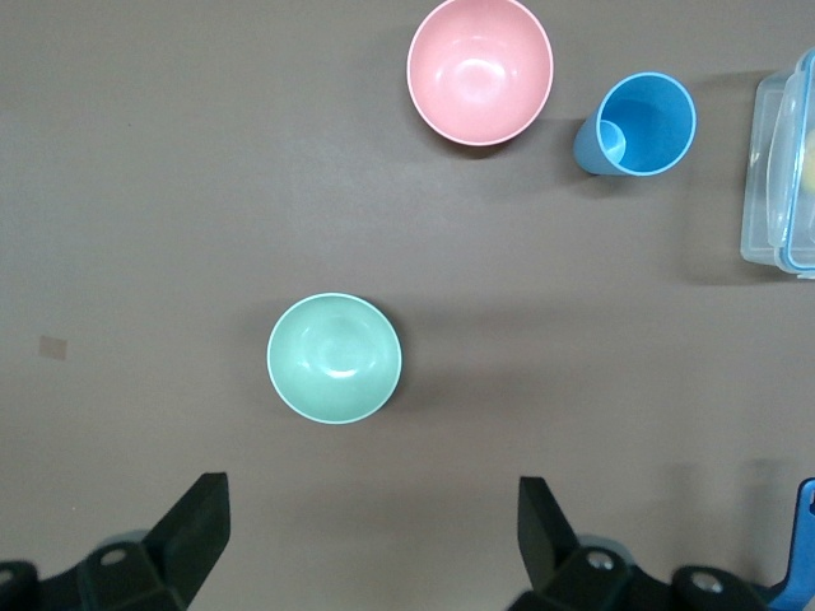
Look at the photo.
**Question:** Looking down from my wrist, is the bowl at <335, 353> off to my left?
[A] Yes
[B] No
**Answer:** [A] Yes

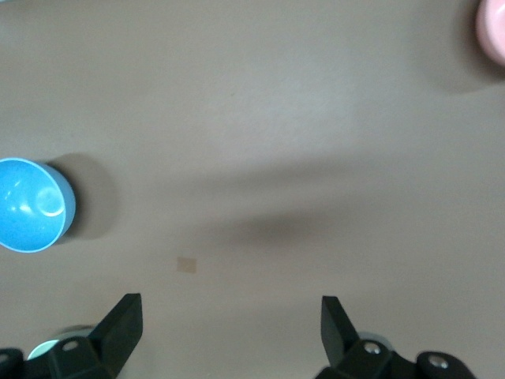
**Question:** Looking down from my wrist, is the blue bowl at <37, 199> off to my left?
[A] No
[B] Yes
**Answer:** [B] Yes

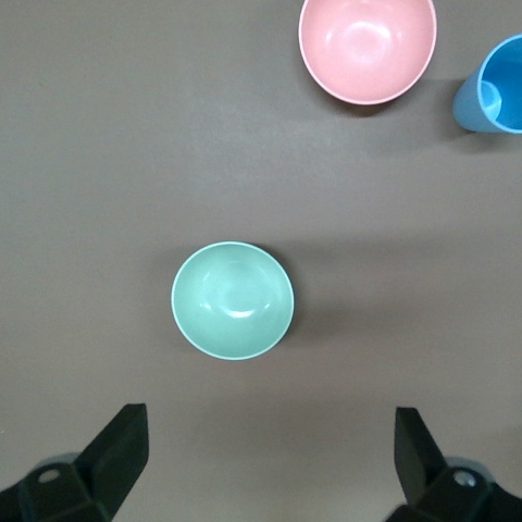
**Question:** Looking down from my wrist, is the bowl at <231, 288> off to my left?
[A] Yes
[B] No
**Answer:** [A] Yes

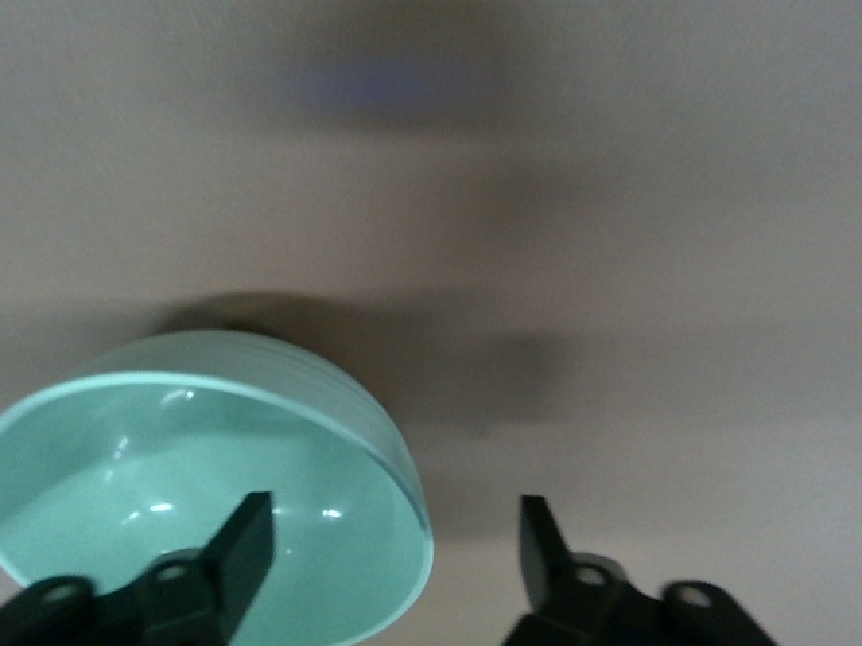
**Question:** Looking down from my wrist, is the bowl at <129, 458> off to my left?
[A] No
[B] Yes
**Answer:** [B] Yes

